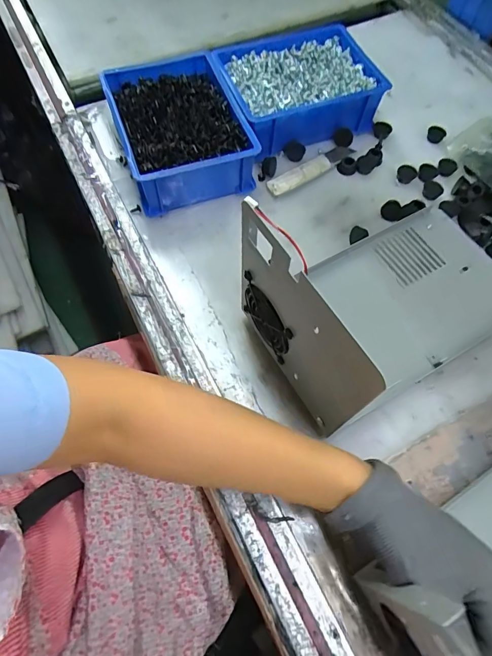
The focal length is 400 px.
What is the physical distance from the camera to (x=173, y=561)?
15.34 inches

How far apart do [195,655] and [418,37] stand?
908 millimetres

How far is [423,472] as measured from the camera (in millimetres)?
361

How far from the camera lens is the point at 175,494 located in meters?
0.416

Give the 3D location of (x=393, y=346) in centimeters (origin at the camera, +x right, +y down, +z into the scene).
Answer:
(15.0, 1.9, 40.3)

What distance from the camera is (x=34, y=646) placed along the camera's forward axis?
309 mm

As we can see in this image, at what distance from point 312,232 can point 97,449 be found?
346 millimetres

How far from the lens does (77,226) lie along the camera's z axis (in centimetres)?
126.9

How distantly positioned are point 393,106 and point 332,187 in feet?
0.628

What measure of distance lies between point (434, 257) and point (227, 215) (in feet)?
0.810

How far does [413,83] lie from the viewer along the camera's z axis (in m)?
0.599

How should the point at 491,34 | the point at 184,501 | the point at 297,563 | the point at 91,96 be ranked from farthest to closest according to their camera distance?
the point at 491,34, the point at 91,96, the point at 184,501, the point at 297,563

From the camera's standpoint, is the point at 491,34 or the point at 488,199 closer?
the point at 488,199

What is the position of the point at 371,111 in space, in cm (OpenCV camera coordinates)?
(16.6, -28.9, 52.8)

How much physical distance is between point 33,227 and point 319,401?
124.0 cm

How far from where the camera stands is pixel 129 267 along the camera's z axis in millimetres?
442

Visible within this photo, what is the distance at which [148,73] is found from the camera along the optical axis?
499mm

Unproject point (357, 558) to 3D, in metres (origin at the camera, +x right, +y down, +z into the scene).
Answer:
(0.093, 0.193, 0.331)

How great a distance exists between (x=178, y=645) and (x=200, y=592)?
56 millimetres

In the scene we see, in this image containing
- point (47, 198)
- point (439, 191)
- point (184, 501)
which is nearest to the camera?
point (184, 501)

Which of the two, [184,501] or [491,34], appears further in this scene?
[491,34]

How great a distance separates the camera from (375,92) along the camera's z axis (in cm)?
50.2
